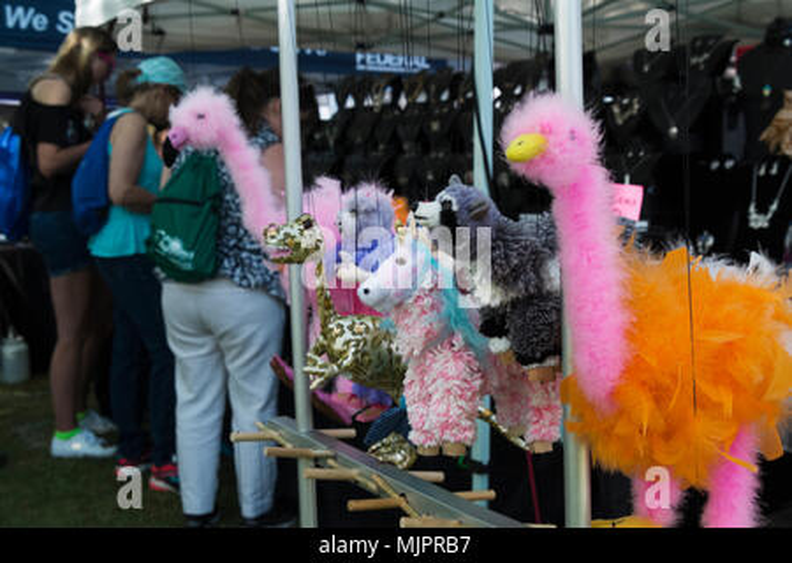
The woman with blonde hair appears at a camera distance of 4.85 m.
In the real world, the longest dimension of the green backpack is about 0.43 m.
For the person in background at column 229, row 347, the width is 0.39 m.
